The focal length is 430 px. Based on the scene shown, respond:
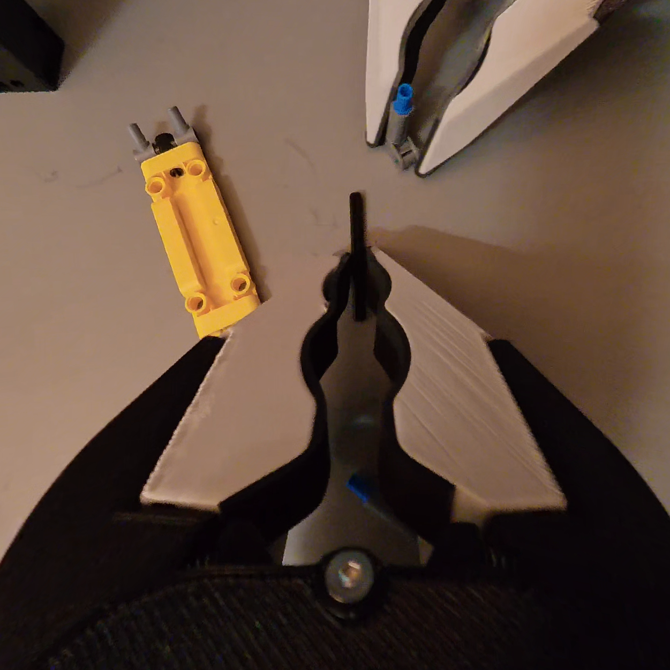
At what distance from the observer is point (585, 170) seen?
0.15m

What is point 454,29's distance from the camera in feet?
0.53

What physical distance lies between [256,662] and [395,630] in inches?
0.59

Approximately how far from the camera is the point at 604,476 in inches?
2.66

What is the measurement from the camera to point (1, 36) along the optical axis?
0.15 m

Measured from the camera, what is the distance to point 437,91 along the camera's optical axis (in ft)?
0.52

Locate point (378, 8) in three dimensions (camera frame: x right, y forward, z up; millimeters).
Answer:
(14, 122, 98)

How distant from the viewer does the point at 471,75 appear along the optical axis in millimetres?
120

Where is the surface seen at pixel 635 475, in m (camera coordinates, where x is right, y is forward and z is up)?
(0.048, 0.067, -0.022)

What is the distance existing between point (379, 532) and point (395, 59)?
14.7 centimetres

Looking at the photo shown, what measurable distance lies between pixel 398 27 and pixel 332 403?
119mm

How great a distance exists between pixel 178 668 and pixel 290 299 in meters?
0.07

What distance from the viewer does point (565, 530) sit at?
6.2 cm

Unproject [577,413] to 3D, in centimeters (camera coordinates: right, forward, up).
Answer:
(4.5, 7.8, -1.4)

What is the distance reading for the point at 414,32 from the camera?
12.4cm

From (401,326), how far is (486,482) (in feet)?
0.13

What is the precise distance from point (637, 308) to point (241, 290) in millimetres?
134

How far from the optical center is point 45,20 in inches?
7.29
